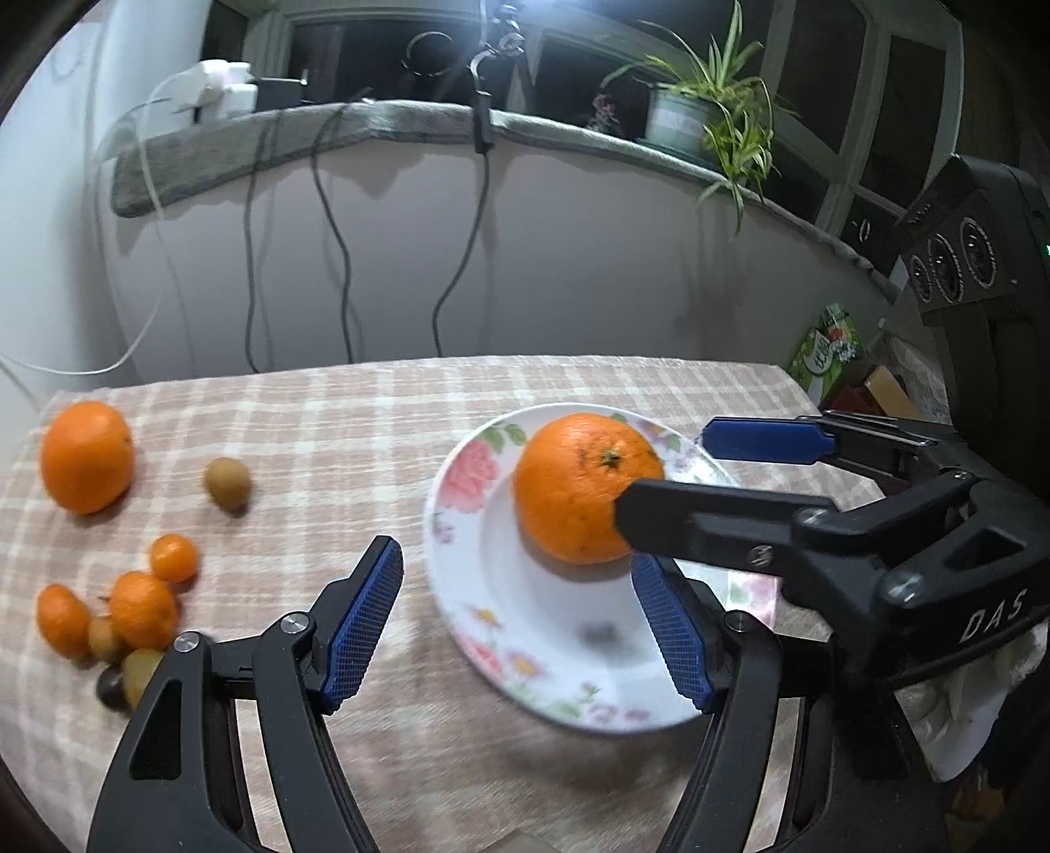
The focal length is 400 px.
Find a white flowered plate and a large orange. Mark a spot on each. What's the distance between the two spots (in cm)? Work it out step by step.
White flowered plate: pixel (544, 623), depth ≈ 16.6 cm
Large orange: pixel (578, 485), depth ≈ 16.2 cm
Gap in the image plane ≈ 6.4 cm
Depth gap = 16.6 - 16.2 = 0.4 cm
Total distance = sqrt(gap in the image plane^2 + depth gap^2) = sqrt(6.4^2 + 0.4^2) = 6.4 cm
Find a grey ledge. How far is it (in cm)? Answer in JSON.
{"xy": [368, 132], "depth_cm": 27.7}
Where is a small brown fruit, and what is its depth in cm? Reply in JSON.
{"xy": [226, 484], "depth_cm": 16.6}
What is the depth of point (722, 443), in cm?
16.3
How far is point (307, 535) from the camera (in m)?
0.180
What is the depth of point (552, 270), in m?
0.468
